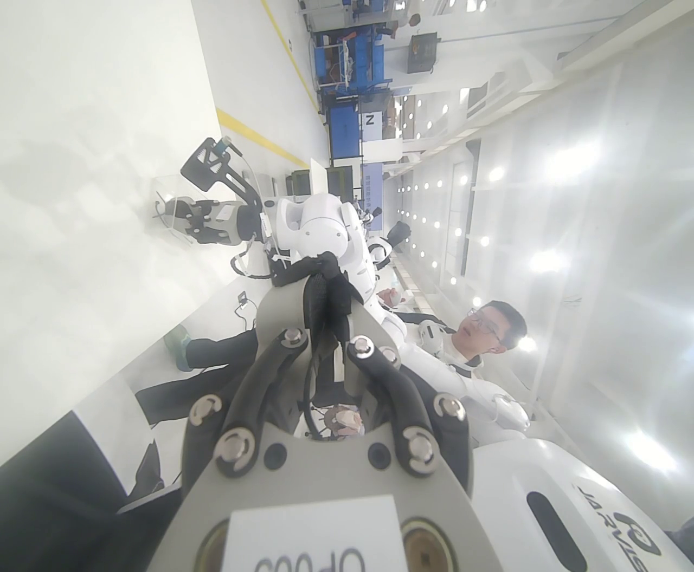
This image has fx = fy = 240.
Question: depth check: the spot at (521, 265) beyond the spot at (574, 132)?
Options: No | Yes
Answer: Yes

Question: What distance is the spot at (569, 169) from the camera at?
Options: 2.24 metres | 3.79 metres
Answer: 3.79 metres

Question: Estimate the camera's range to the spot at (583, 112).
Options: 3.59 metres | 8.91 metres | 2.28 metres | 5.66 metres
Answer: 3.59 metres

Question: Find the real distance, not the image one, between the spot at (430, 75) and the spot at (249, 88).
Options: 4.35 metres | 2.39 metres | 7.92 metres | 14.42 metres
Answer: 4.35 metres

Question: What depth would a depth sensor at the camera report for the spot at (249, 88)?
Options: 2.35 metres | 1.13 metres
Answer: 2.35 metres

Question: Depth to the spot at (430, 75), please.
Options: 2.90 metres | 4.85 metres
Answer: 4.85 metres

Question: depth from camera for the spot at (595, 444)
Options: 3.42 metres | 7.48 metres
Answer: 3.42 metres

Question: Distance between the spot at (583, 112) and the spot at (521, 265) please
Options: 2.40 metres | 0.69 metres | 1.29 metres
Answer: 2.40 metres

